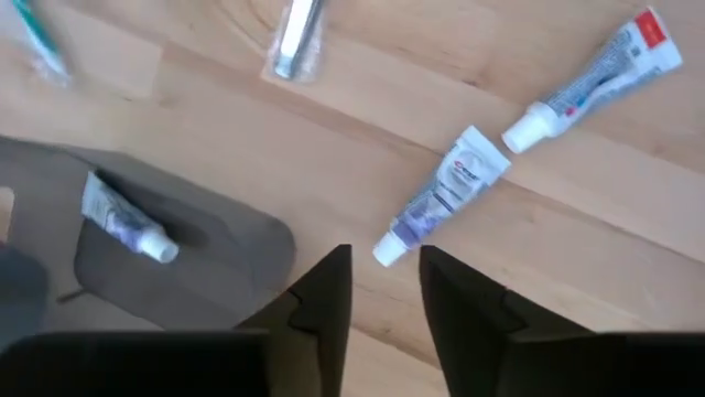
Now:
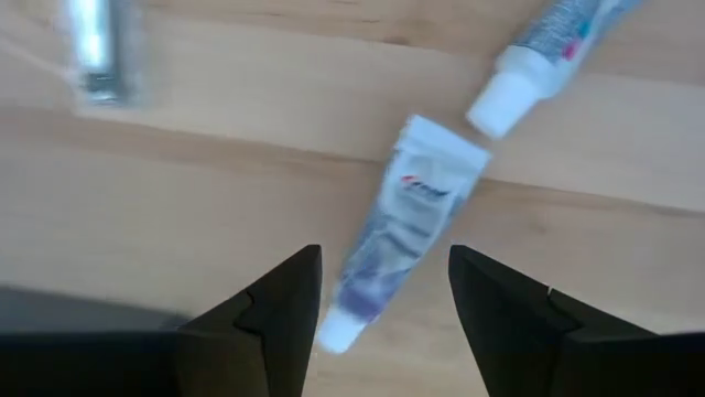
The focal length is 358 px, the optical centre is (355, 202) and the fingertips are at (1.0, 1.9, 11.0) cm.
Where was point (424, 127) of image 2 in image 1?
[474, 134]
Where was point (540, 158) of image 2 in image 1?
[541, 174]
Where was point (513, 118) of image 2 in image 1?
[529, 144]
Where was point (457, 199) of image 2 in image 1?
[484, 184]
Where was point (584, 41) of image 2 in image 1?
[579, 109]
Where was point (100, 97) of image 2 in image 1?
[281, 71]
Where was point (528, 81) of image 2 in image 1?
[543, 123]
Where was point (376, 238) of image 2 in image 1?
[428, 195]
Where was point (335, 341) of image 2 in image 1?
[384, 258]
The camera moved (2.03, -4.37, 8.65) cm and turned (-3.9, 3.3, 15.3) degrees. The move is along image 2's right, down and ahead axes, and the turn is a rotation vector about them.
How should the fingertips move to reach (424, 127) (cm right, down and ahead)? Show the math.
In image 1: (474, 134)
Lens distortion: small
Corrected for the turn = (474, 134) rotated by (3.9, -3.3, -15.3) degrees = (428, 83)
Parallax in y = 83 − 127 = -44 px
Pixels from centre = 83 − 202 = -119 px
Depth = (focal length × move down − pixels from centre × move ahead) ÷ parallax = (358 × (-4.37) − (-119) × 8.65) ÷ (-44) = (-1564.46 − (-1029.35)) ÷ (-44) = -535.11 ÷ (-44) = 12.2 cm
Right of the camera = (x − centre x) × depth ÷ focal length = (424 − 355) × 12.2 ÷ 358 = 2.4 cm
Down from the camera = (y − centre y) × depth ÷ focal length = (127 − 202) × 12.2 ÷ 358 = -2.6 cm
Offset = (right, down, depth) − fingertips = (2.4, -2.6, 12.2) − (1.0, 1.9, 11.0) = (1.4, -4.5, 1.2) cm
Between the fingers? no
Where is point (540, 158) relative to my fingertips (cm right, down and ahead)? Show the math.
In image 1: (541, 174)
Lens distortion: small
Corrected for the turn = (541, 174) rotated by (3.9, -3.3, -15.3) degrees = (501, 106)
Parallax in y = 106 − 158 = -52 px
Pixels from centre = 106 − 202 = -96 px
Depth = (focal length × move down − pixels from centre × move ahead) ÷ parallax = (358 × (-4.37) − (-96) × 8.65) ÷ (-52) = (-1564.46 − (-830.4)) ÷ (-52) = -734.06 ÷ (-52) = 14.1 cm
Right of the camera = (x − centre x) × depth ÷ focal length = (540 − 355) × 14.1 ÷ 358 = 7.3 cm
Down from the camera = (y − centre y) × depth ÷ focal length = (158 − 202) × 14.1 ÷ 358 = -1.7 cm
Offset = (right, down, depth) − fingertips = (7.3, -1.7, 14.1) − (1.0, 1.9, 11.0) = (6.3, -3.6, 3.1) cm
Between the fingers? no
